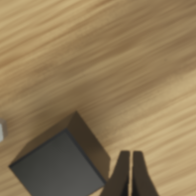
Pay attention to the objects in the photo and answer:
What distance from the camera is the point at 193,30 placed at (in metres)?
0.182

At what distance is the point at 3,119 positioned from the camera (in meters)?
0.203

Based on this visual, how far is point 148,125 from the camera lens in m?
0.197

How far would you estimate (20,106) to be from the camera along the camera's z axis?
0.200m

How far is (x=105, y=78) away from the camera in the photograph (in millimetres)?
193

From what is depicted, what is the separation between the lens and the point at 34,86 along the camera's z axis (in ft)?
0.647

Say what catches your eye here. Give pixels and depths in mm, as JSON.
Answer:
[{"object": "block", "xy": [62, 165], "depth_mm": 166}]

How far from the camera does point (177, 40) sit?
184 millimetres
